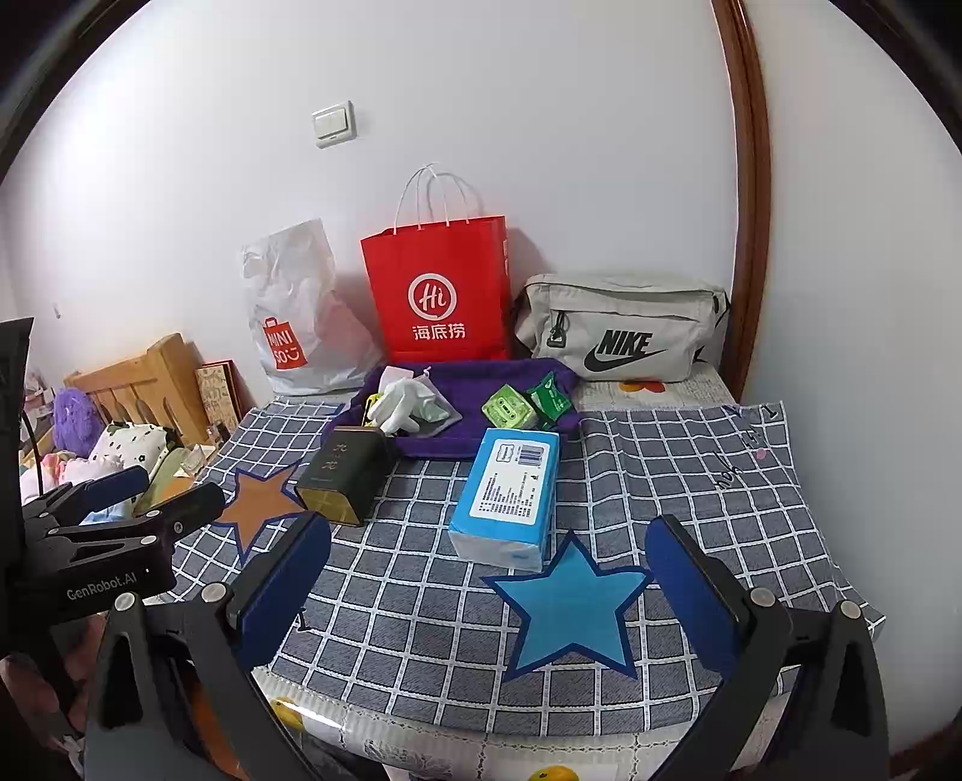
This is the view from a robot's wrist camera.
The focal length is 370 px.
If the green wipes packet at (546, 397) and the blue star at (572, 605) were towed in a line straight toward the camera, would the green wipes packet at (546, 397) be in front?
no
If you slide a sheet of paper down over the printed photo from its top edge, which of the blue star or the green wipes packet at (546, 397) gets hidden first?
the green wipes packet
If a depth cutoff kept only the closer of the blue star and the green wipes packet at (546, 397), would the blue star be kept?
yes
